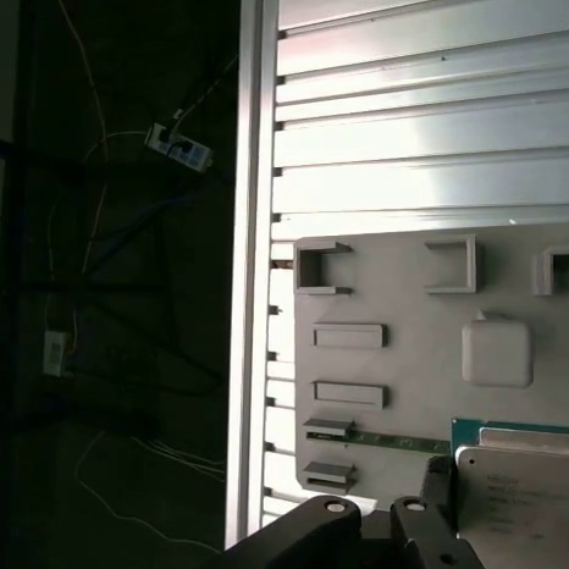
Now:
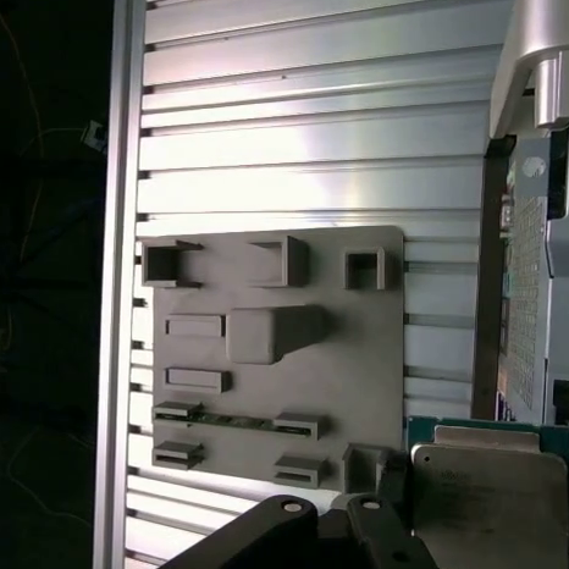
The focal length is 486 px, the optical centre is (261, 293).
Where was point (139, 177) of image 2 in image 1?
[274, 174]
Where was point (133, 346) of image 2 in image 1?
[268, 357]
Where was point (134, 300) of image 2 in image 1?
[269, 308]
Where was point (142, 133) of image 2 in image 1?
[276, 127]
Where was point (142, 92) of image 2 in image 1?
[275, 82]
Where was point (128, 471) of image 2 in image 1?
[264, 493]
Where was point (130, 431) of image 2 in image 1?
[265, 449]
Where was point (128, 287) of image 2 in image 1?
[263, 293]
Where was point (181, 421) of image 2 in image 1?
[336, 442]
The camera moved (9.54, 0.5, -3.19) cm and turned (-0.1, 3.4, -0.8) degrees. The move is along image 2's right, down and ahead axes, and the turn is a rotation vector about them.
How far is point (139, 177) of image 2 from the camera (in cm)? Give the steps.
Same point in image 1: (274, 174)
Lens distortion: small
Without the rotation = (274, 174) rotated by (0.1, -3.4, 0.8) degrees = (247, 173)
Parallax in x = 247 - 139 = 108 px
Pixels from centre = 247 - 261 = -14 px
Depth = (focal length * move right - pixels from centre * move ahead) / parallax = (486 * 9.54 - (-14) * (-3.19)) / 108 = (4636.44 - 44.66) / 108 = 4591.78 / 108 = 42.5 cm
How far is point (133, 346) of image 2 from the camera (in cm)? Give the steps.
Same point in image 1: (268, 357)
Lens distortion: small
Without the rotation = (268, 357) rotated by (0.1, -3.4, 0.8) degrees = (238, 356)
Parallax in x = 238 - 133 = 105 px
Pixels from centre = 238 - 261 = -23 px
Depth = (focal length * move right - pixels from centre * move ahead) / parallax = (486 * 9.54 - (-23) * (-3.19)) / 105 = (4636.44 - 73.37) / 105 = 4563.07 / 105 = 43.5 cm
